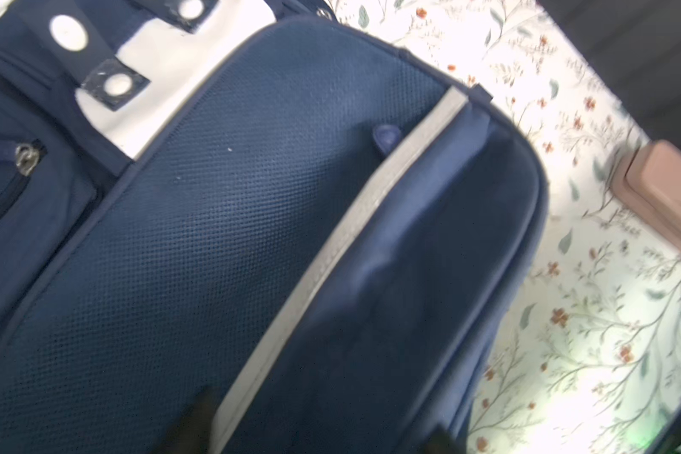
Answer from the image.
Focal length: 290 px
**In image terms, is the metal zip slider at [28, 154] left of the end effector? (Y/N)**
Y.

**Let me know the depth of the metal zip slider at [28, 154]. Use a full sentence.**
Measured from the camera, the metal zip slider at [28, 154] is 14.4 centimetres away.

